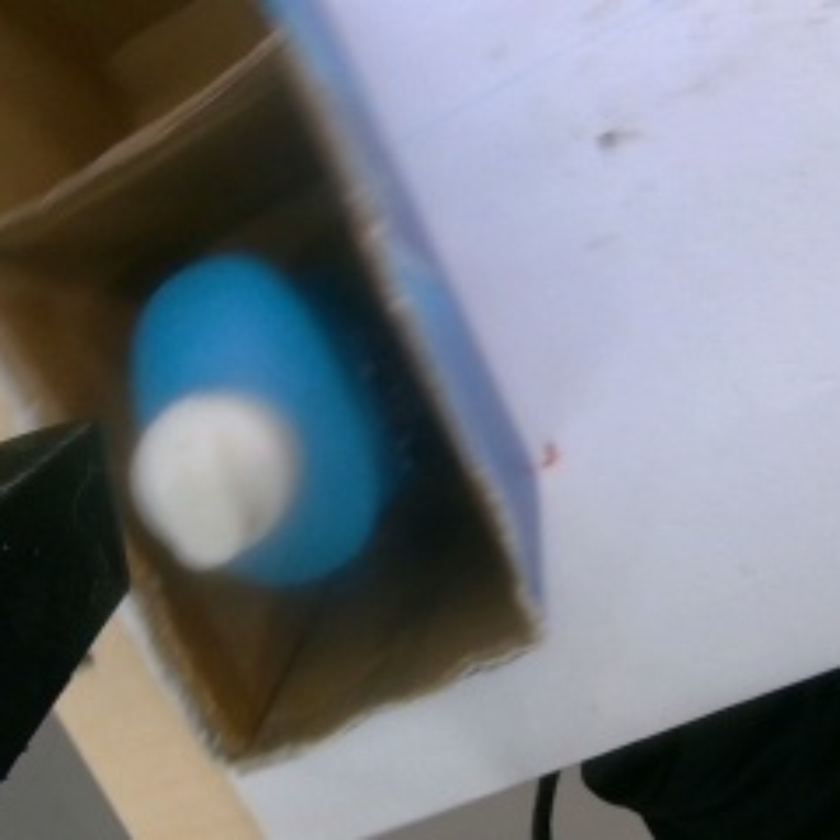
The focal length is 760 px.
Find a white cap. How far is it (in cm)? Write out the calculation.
Position in the image: (211, 481)
Opposite edges: (154, 532), (276, 411)
Apparent size = √((276 − 154)² + (532 − 411)²) = 172 px
Physical size ≈ 3.4 cm
Depth = focal length × physical size ÷ apparent size = 760 × 3.4 ÷ 172 = 15.0 cm
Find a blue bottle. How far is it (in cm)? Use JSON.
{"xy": [271, 467], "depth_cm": 15.2}
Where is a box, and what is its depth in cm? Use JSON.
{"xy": [141, 159], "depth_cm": 17.7}
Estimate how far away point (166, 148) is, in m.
0.178
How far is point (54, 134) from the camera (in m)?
0.255
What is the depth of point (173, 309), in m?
0.184
